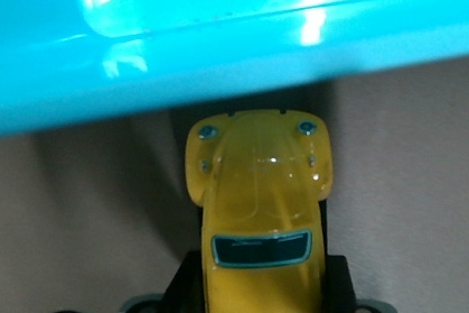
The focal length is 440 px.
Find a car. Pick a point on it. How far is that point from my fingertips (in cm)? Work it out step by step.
Where the fingertips would meet: pixel (266, 293), depth ≈ 16.4 cm
Car: pixel (259, 164), depth ≈ 13.7 cm
Ahead = object depth − fingertip depth = 13.7 − 16.4 = -2.7 cm
Right of the fingertips ≈ 0.0 cm
Down from the fingertips ≈ -5.1 cm
Total distance = √(ahead² + right² + down²) = √((-2.7)² + 0.0² + (-5.1)²) = 5.8 cm
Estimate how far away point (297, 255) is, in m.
0.131
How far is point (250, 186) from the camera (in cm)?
13.4
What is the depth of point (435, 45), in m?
0.157
